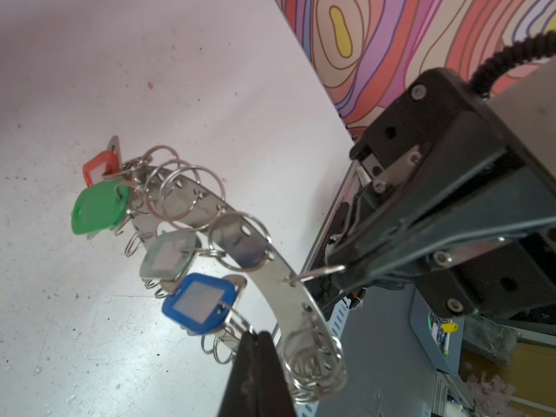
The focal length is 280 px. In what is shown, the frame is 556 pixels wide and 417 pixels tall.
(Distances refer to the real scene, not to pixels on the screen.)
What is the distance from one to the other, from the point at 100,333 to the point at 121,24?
30.2 cm

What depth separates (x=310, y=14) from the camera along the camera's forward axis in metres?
0.549

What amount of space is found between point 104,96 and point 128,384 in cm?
26.6

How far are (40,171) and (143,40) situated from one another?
18.0cm

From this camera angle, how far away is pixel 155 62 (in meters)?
0.313

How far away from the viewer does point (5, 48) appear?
217mm

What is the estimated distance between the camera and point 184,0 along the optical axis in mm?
351

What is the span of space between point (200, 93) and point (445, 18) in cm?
41.7

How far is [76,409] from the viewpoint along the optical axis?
232 mm

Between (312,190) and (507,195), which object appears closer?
(507,195)

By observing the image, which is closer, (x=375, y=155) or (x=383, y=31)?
(x=375, y=155)

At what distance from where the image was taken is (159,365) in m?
0.283

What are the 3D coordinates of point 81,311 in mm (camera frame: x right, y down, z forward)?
(-175, 85, 240)

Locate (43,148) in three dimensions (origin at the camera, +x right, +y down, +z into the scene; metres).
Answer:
(-0.210, -0.051, 0.230)

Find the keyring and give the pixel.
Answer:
[290,291]

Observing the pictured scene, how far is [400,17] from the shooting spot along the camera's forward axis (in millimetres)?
489

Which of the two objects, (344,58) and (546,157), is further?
(344,58)

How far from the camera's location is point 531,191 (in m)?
0.103
